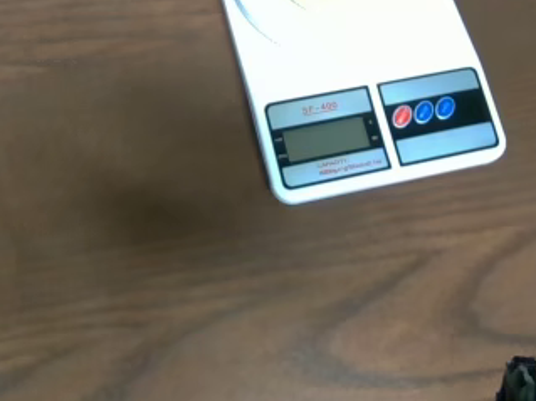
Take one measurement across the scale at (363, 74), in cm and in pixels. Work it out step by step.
Actual size: about 15.1 cm
Edges: (241, 67), (458, 13)
Size in pixels = sqrt((458 - 241)^2 + (67 - 13)^2) = 224 px
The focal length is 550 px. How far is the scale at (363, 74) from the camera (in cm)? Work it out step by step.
Depth = focal length * actual size / size in pixels = 550 * 15.1 / 224 = 37.1 cm
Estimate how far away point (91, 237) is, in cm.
32.5
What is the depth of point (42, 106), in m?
0.35
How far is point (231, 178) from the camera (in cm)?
34.1
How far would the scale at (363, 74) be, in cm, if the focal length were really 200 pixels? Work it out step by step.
Depth = focal length * actual size / size in pixels = 200 * 15.1 / 224 = 13.5 cm
